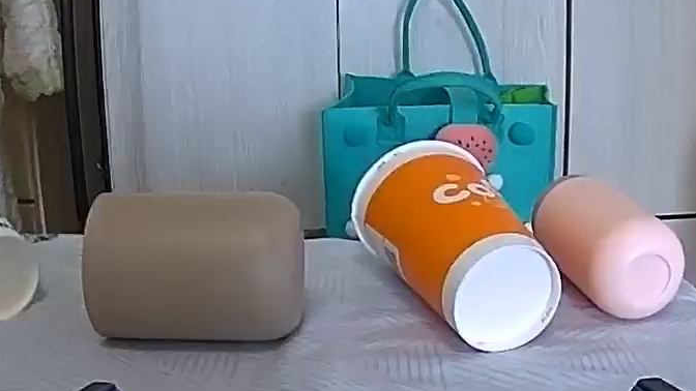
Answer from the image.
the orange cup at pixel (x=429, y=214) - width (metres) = 0.06
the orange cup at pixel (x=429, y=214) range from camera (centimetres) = 40
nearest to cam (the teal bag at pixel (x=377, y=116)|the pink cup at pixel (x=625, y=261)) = pink cup
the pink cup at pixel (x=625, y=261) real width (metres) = 0.06
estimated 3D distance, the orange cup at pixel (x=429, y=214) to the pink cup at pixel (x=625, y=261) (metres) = 0.11
